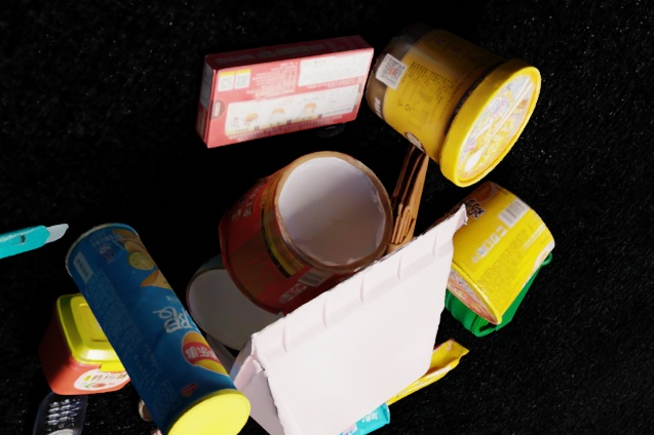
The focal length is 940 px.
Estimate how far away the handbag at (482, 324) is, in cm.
120.5
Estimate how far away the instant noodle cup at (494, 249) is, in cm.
106.1
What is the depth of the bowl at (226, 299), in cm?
91.6
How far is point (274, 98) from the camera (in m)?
0.78
